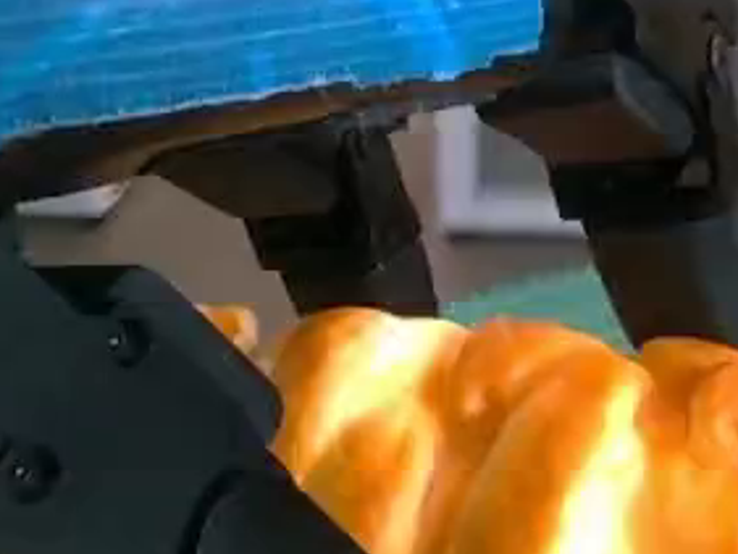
Input: Check whether the distance from the camera to the spot at pixel (655, 292) exceeds 3 inches. Format: JSON
Output: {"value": true}
Input: Work out how far the spot at pixel (439, 403) is from the camera's viewpoint. Report lengths in inches. Format: JSON
Output: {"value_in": 5.3}
Input: How far apart, point to point, are the spot at pixel (460, 410) and the spot at pixel (655, 292) in inches? Format: JSON
Output: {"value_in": 1.4}
Input: distance camera the spot at pixel (605, 308)
Report lengths in inches. Format: JSON
Output: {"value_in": 17.7}
Input: Does the spot at pixel (460, 410) sit beyond the 2.3 inches mark from the camera? Format: JSON
Output: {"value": true}
Input: Quick one: depth of the spot at pixel (468, 313) in inches? Format: JSON
Output: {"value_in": 17.9}
